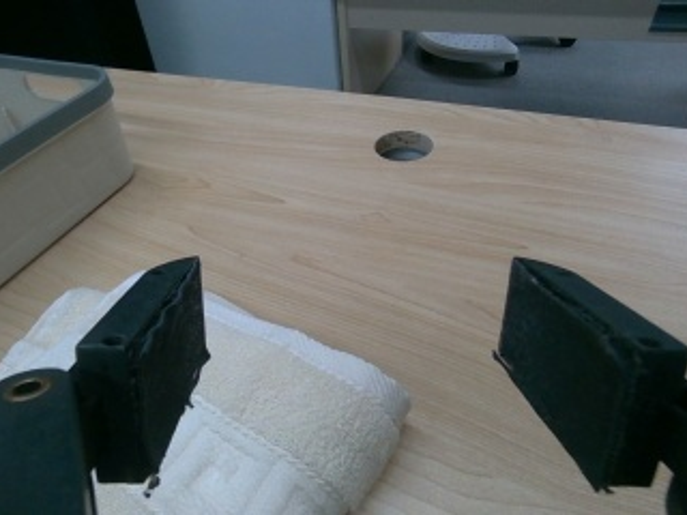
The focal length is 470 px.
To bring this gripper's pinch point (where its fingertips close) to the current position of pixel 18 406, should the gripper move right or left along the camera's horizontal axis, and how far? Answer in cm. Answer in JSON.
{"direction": "left", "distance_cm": 4.2}

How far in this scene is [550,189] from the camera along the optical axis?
34.7 centimetres

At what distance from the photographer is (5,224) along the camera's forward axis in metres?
0.297

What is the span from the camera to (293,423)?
18.4 centimetres

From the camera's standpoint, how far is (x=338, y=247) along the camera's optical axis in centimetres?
31.8

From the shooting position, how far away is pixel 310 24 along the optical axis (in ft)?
4.561

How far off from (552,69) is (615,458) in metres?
1.945

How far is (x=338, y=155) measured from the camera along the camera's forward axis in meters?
0.400

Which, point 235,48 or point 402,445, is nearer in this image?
point 402,445

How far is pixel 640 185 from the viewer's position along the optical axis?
1.126 feet

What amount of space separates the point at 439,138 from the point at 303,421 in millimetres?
296

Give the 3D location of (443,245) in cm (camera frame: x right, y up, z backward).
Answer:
(6.5, 0.8, -31.2)

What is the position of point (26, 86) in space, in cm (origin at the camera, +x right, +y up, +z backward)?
(-29.5, 15.9, -41.3)

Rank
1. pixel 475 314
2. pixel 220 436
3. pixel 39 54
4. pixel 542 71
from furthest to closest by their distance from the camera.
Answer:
pixel 542 71
pixel 39 54
pixel 475 314
pixel 220 436

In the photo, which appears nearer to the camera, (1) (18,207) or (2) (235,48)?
(1) (18,207)

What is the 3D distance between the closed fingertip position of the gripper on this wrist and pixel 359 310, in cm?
16.7

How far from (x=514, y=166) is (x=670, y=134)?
0.431ft

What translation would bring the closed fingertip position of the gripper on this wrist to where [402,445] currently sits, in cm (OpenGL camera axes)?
(2.6, -8.1, -10.6)

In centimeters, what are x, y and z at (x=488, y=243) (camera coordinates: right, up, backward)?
(9.4, 0.9, -31.1)

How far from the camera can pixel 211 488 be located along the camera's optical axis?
0.171m

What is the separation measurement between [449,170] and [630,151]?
13.9cm

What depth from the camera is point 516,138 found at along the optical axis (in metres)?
0.398

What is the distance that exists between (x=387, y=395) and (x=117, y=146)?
30.0 cm

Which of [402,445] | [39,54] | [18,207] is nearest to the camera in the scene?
[402,445]

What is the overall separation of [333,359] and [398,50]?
1882 mm

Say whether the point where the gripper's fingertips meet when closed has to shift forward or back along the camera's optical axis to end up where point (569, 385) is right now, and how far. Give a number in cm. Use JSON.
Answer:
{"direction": "back", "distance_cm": 3.5}

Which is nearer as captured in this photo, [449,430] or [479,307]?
[449,430]
